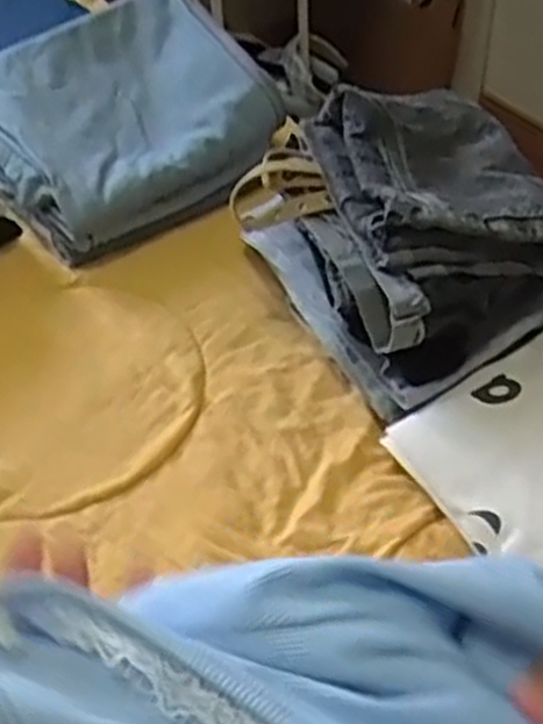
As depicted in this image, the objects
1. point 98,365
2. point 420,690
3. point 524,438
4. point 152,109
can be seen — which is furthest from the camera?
point 152,109

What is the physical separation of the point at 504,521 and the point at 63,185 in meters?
0.521

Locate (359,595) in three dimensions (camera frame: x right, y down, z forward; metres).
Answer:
(0.026, 0.070, 0.260)

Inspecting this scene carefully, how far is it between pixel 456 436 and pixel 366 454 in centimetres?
9.1

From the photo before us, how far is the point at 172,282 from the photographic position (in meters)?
0.908

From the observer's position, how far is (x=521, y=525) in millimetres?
641

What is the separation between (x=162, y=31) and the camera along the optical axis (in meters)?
1.011

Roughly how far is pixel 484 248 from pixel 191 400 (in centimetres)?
28.5

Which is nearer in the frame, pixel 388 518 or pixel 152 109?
pixel 388 518

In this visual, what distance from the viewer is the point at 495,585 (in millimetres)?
260

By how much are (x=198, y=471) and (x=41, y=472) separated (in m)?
0.129

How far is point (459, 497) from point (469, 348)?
133mm

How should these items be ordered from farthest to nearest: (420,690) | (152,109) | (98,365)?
(152,109) > (98,365) > (420,690)

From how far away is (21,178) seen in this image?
920 mm

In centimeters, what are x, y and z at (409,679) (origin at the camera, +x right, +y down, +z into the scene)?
(4.0, 9.2, 24.8)

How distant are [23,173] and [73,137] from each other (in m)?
0.070

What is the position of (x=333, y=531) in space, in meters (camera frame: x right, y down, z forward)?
(0.049, 0.136, 0.702)

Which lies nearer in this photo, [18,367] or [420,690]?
[420,690]

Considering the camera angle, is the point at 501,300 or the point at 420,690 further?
the point at 501,300

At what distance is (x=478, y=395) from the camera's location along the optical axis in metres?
0.731

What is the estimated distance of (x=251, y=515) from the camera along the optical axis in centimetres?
72.6

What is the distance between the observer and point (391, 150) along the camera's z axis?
758 millimetres

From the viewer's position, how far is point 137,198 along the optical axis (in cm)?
92.4
